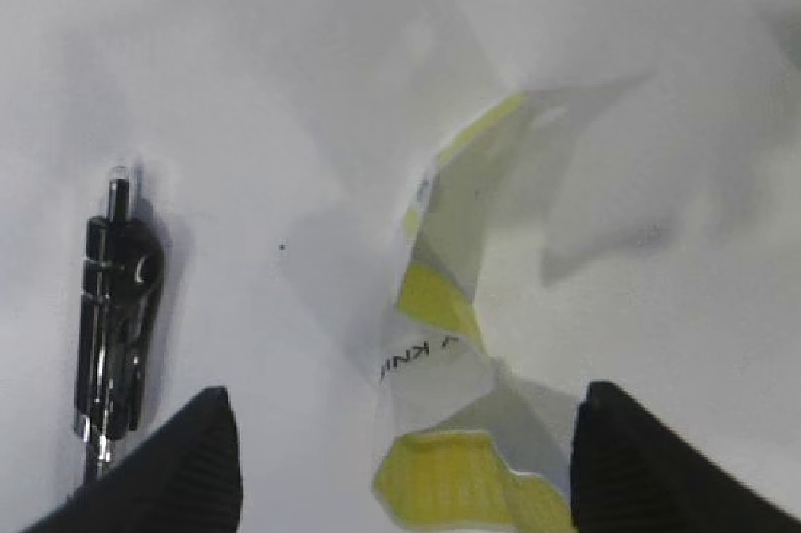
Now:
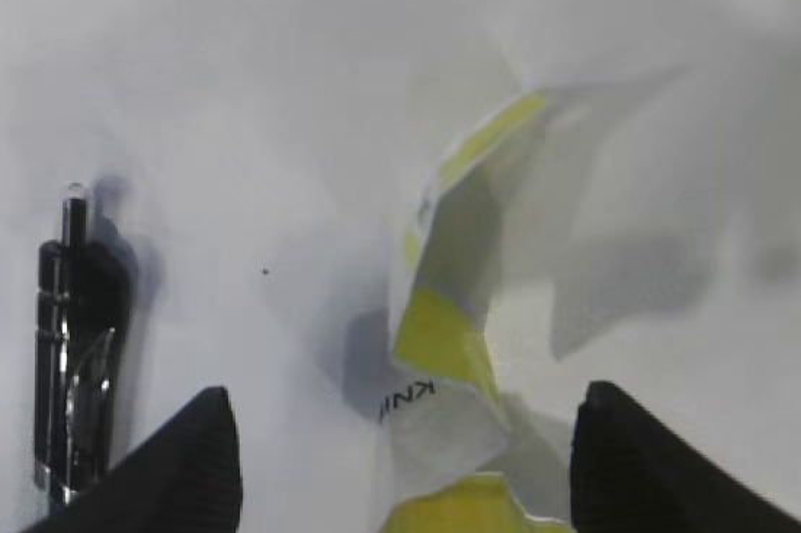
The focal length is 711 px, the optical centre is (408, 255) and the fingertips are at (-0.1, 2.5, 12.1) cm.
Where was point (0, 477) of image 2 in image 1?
[42, 421]
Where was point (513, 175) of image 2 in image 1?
[500, 162]
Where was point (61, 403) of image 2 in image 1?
[101, 359]
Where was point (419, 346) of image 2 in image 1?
[416, 311]
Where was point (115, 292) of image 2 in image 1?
[151, 263]
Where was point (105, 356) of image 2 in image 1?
[140, 320]
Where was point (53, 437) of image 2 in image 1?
[93, 389]
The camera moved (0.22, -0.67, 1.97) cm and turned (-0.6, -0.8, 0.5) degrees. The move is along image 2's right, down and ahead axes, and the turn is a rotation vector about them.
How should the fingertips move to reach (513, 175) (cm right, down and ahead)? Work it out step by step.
Match in image 1: (500, 162)
Lens distortion: small
Without the rotation = (500, 162) rotated by (0.6, 0.8, -0.5) degrees = (509, 153)
Disparity in y = 153 - 175 = -22 px
Pixels from centre = 153 - 255 = -102 px
Depth = (focal length * move down - pixels from centre * move ahead) / disparity = (711 * (-0.67) - (-102) * 1.97) / (-22) = (-476.37 - (-200.94)) / (-22) = -275.43 / (-22) = 12.5 cm
Right of the camera = (x - centre x) * depth / focal length = (513 - 408) * 12.5 / 711 = 1.8 cm
Down from the camera = (y - centre y) * depth / focal length = (175 - 255) * 12.5 / 711 = -1.4 cm
From the fingertips = (right, down, depth) - fingertips = (1.8, -1.4, 12.5) - (-0.1, 2.5, 12.1) = (1.9, -3.9, 0.4) cm
Between the fingers? no
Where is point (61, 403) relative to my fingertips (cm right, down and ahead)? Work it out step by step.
Match in image 1: (101, 359)
Lens distortion: small
Without the rotation = (101, 359) rotated by (0.6, 0.8, -0.5) degrees = (114, 353)
Disparity in x = 114 - 61 = 53 px
Pixels from centre = 114 - 408 = -294 px
Depth = (focal length * move right - pixels from centre * move ahead) / disparity = (711 * 0.22 - (-294) * 1.97) / 53 = (156.42 - (-579.18)) / 53 = 735.6 / 53 = 13.9 cm
Right of the camera = (x - centre x) * depth / focal length = (61 - 408) * 13.9 / 711 = -6.8 cm
Down from the camera = (y - centre y) * depth / focal length = (403 - 255) * 13.9 / 711 = 2.9 cm
From the fingertips = (right, down, depth) - fingertips = (-6.8, 2.9, 13.9) - (-0.1, 2.5, 12.1) = (-6.7, 0.4, 1.8) cm
Between the fingers? no
